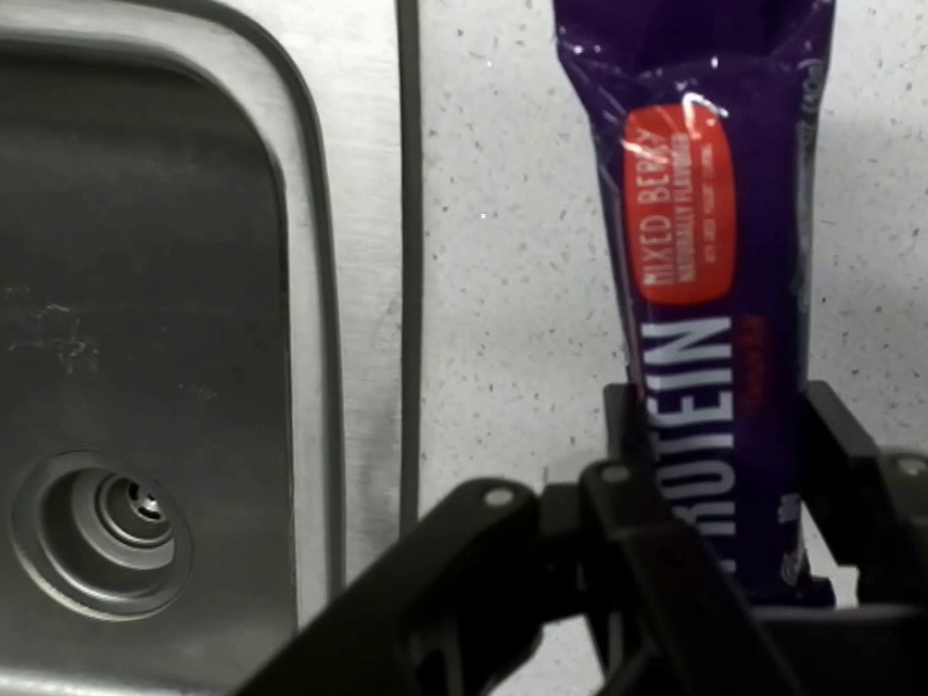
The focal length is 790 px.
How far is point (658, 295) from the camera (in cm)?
14.1
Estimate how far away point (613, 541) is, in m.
0.103
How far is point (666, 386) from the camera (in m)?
0.147
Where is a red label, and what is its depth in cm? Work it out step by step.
Location: (679, 179)
Endpoints: (675, 104), (684, 304)
Span in pixels = √((684 - 675)² + (304 - 104)²) = 200 px
Physical span ≈ 3.4 cm
Depth = focal length × physical span / span in pixels = 790 × 3.4 / 200 = 13.4 cm
